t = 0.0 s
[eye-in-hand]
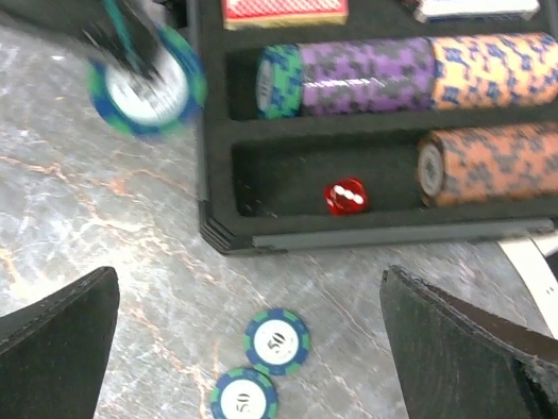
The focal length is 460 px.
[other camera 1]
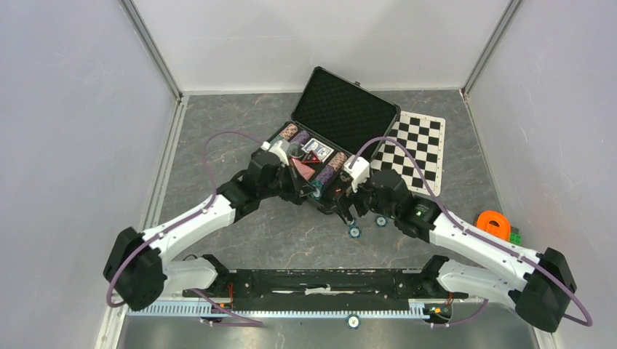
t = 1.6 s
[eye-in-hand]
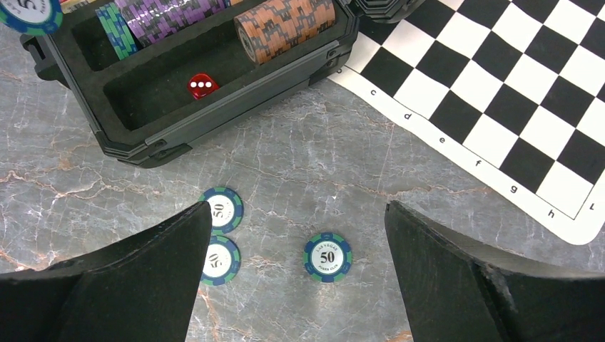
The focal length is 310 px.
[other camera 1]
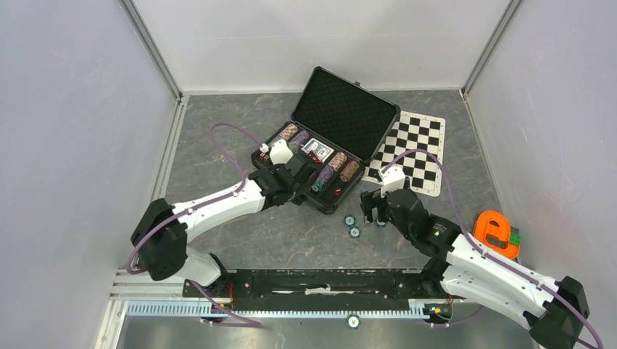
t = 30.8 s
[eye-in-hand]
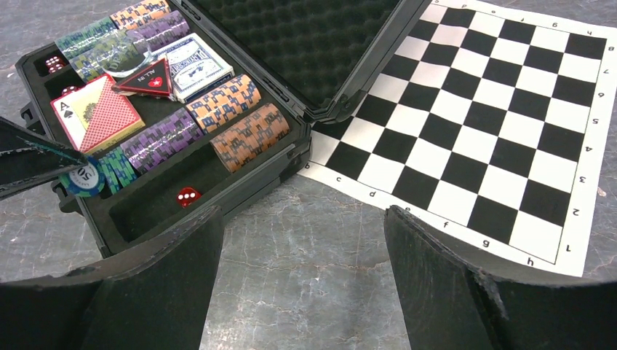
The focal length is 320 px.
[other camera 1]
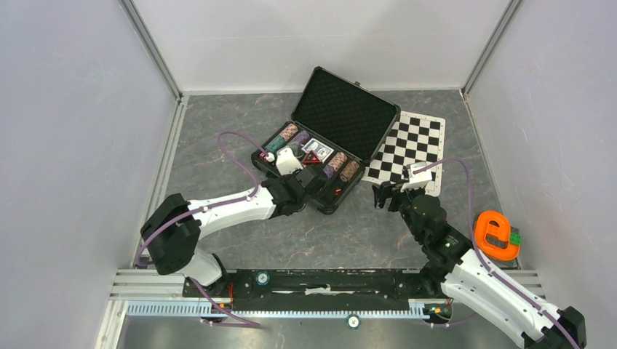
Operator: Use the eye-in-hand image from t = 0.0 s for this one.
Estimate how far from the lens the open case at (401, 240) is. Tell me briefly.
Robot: I'd estimate 10.4 inches.
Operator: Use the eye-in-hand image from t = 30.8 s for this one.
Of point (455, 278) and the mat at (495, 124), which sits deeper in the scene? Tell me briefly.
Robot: That's the mat at (495, 124).
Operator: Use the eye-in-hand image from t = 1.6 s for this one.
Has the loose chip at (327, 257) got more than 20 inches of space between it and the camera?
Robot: no
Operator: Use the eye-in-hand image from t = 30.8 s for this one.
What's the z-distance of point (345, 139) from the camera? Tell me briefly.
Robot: About 13.7 inches from the camera.
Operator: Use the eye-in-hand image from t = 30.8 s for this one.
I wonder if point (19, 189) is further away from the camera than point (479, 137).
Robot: no
